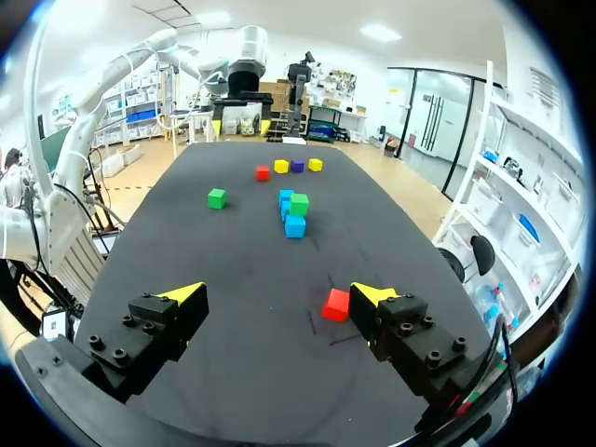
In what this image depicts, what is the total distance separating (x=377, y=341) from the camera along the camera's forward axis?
0.065m

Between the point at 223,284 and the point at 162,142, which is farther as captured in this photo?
the point at 162,142

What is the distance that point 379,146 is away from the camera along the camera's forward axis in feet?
14.598

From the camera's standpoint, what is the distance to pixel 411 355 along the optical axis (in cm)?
4.2

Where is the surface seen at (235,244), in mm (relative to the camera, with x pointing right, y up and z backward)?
(-83, -45, -319)

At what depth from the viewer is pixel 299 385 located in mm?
154

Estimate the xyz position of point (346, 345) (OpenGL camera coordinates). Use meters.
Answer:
(0.076, -0.157, -0.196)

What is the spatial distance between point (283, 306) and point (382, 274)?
0.177m

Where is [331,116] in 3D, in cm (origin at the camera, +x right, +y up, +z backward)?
(112.3, 240.6, -419.2)

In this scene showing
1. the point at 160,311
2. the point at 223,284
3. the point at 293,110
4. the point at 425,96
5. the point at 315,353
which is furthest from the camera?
the point at 425,96

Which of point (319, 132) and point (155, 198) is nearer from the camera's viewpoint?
point (155, 198)

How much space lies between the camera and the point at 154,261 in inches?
10.32

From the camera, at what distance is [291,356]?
0.183 meters

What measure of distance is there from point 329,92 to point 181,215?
4.829 meters

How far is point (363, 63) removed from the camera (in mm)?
3479

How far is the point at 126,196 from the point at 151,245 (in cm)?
207.6

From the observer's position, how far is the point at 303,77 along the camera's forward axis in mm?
2092

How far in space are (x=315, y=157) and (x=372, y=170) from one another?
8.719 ft

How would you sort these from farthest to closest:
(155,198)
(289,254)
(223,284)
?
(155,198), (289,254), (223,284)

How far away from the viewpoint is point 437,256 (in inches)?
13.20

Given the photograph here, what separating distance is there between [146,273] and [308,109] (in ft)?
14.009

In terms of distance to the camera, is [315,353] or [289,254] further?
[289,254]

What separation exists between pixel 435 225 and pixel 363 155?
221.4 centimetres
